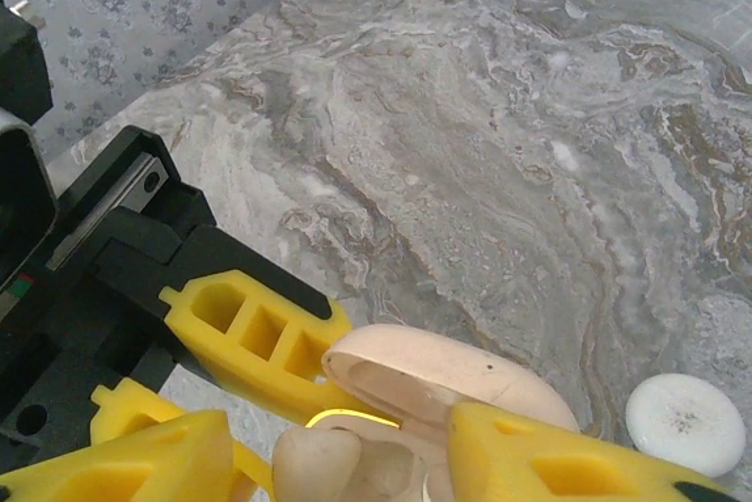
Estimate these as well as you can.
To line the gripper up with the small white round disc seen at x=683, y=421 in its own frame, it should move 0.17m right and 0.11m down.
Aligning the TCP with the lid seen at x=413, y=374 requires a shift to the right.
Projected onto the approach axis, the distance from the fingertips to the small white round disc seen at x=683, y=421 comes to 0.11m.
